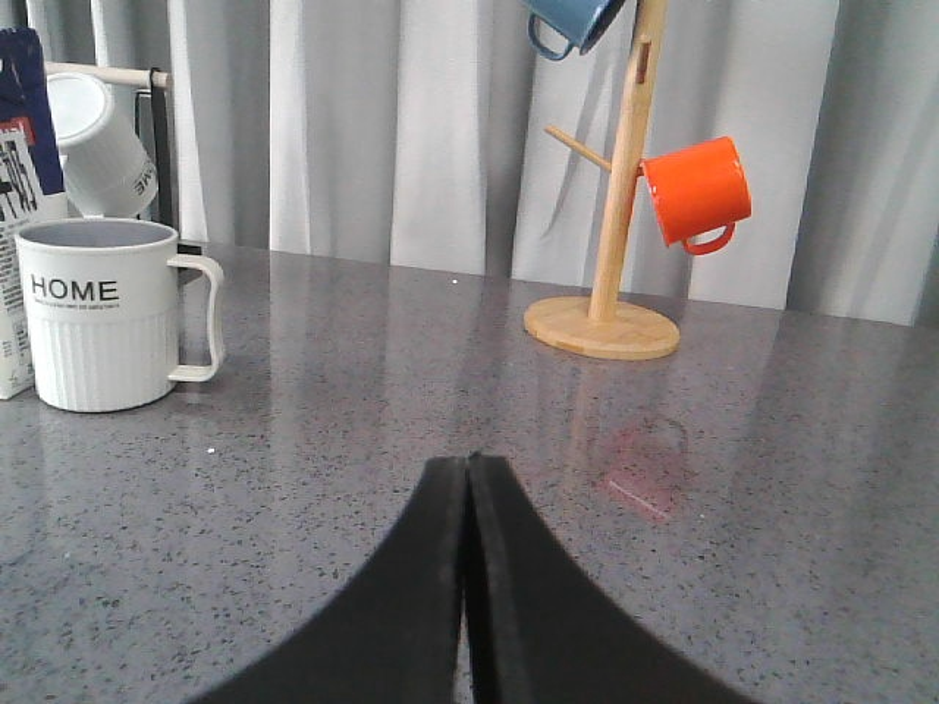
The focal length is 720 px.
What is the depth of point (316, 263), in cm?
75.8
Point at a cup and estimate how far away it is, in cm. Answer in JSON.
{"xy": [99, 277], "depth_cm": 38.7}
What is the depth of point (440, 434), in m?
0.43
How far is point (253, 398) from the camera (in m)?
0.45
